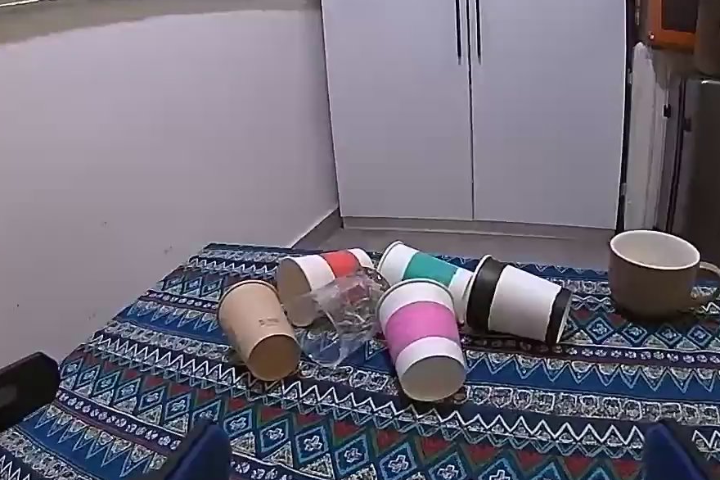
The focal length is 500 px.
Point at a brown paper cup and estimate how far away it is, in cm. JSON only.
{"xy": [254, 318], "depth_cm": 43.8}
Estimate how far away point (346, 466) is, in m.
0.356
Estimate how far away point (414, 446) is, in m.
0.370
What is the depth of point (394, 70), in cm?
156.1
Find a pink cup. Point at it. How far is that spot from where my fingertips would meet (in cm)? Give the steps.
Where the fingertips would meet: pixel (435, 426), depth ≈ 12.9 cm
Pink cup: pixel (417, 310), depth ≈ 42.7 cm
Forward = object depth - fingertip depth = 42.7 - 12.9 = 29.8 cm
Right of the fingertips ≈ -1.3 cm
Down from the fingertips ≈ -1.7 cm
Total distance = √(forward² + right² + down²) = √(29.8² + (-1.3)² + (-1.7)²) = 29.9 cm
